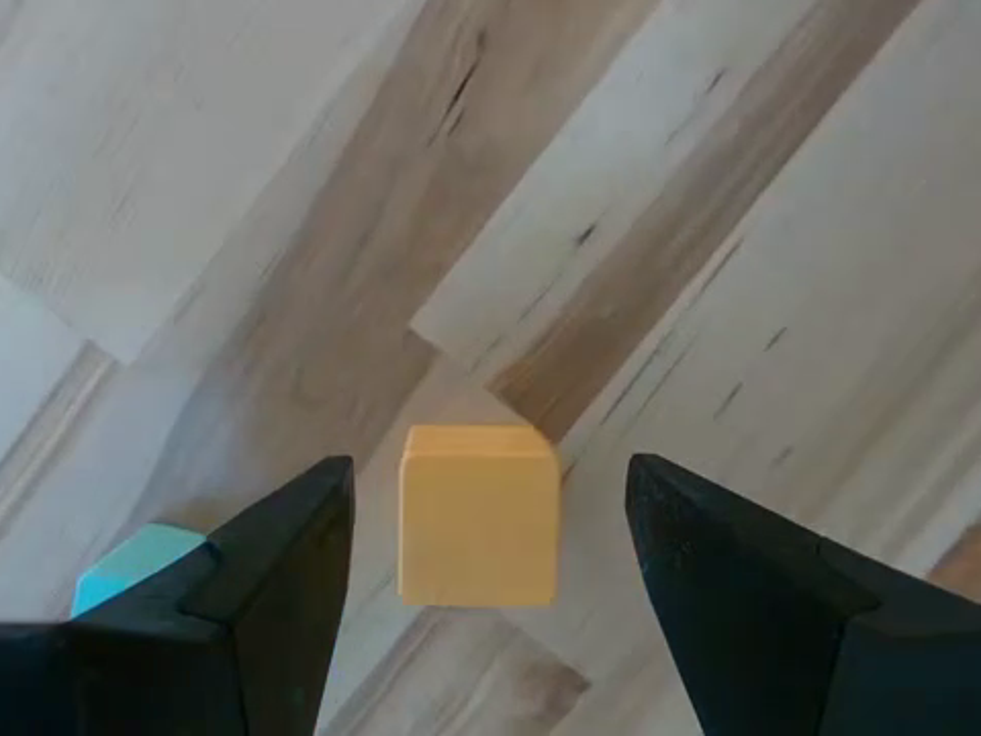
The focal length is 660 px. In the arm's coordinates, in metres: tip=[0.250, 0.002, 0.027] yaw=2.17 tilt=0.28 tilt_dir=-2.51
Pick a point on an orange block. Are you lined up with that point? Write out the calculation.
Orange block: at (479, 473)
Going straight down, the gripper lands at: (495, 473)
Offset right in the picture: about -0.004 m
Offset up in the picture: about 0.000 m
Picture right, in the arm's axes = (cos(yaw), sin(yaw)) = (cos(2.17), sin(2.17)) = (-0.564, 0.826)
Picture up, in the arm's axes = (-sin(yaw), cos(yaw)) = (-0.826, -0.564)
Move = offset right * picture right + offset up * picture up = -0.004 * (-0.564, 0.826) + 0.000 * (-0.826, -0.564) = (0.002, -0.003) m
Target = tip + move = (0.250, 0.002) + (0.002, -0.003) = (0.252, -0.001) m
Distance to move = sqrt(0.002^2 + (-0.003)^2) = 0.004 m
Lined up (within 0.02 m)? 0.004 < 0.02, so yes
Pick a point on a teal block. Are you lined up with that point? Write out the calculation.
Teal block: at (160, 542)
Going straight down, the gripper lands at: (495, 473)
Offset right in the picture: about -0.073 m
Offset up in the picture: about -0.020 m
Picture right, in the arm's axes = (cos(yaw), sin(yaw)) = (cos(2.17), sin(2.17)) = (-0.564, 0.826)
Picture up, in the arm's axes = (-sin(yaw), cos(yaw)) = (-0.826, -0.564)
Move = offset right * picture right + offset up * picture up = -0.073 * (-0.564, 0.826) + (-0.020) * (-0.826, -0.564) = (0.058, -0.049) m
Target = tip + move = (0.250, 0.002) + (0.058, -0.049) = (0.308, -0.047) m
Distance to move = sqrt(0.058^2 + (-0.049)^2) = 0.076 m
Lined up (within 0.02 m)? 0.076 >= 0.02, so no
